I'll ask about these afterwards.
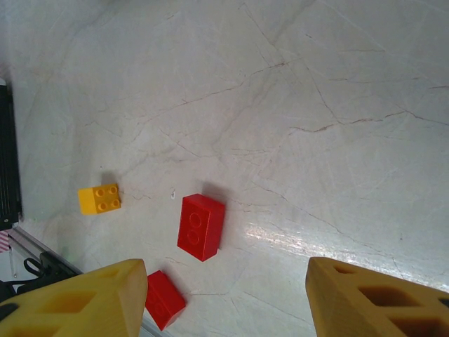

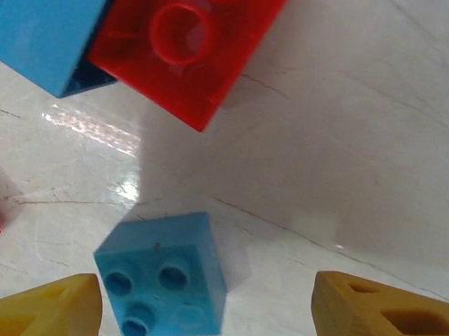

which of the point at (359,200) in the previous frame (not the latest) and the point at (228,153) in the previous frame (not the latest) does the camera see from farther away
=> The point at (228,153) in the previous frame (not the latest)
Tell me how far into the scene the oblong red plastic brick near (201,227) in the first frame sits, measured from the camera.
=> 22.9 centimetres
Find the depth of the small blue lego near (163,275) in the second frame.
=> 9.9 centimetres
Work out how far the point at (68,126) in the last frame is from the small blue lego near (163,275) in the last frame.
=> 5.5 centimetres
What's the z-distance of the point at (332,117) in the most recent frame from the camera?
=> 10.1 centimetres
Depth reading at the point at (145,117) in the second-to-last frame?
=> 29.1 centimetres
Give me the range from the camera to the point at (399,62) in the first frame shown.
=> 15.1 centimetres
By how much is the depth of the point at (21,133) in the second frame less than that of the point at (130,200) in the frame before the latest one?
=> 21.3 centimetres
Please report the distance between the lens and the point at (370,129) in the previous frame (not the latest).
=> 16.4 centimetres
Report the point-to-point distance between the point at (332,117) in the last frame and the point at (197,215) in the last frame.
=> 5.0 centimetres
